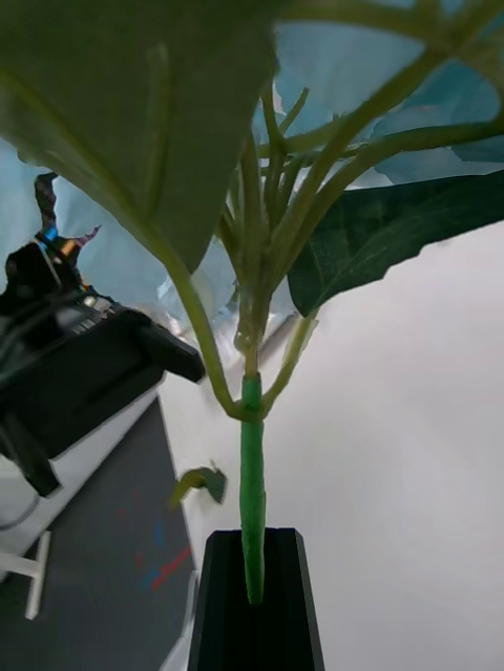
- Say the depth of the point at (x=340, y=615).
A) 15.1 inches B) 64.2 inches C) 7.3 inches D) 31.1 inches
- A) 15.1 inches
- The point at (x=450, y=289) and the point at (x=174, y=585): which one is nearer to the camera?
A) the point at (x=174, y=585) B) the point at (x=450, y=289)
- B) the point at (x=450, y=289)
- Relative to the point at (x=401, y=632), how far back does the point at (x=210, y=415) sit?
A) 9.1 inches B) 15.9 inches
- B) 15.9 inches
- distance from camera to the point at (x=482, y=519)?
A) 8.8 inches B) 13.5 inches
- B) 13.5 inches
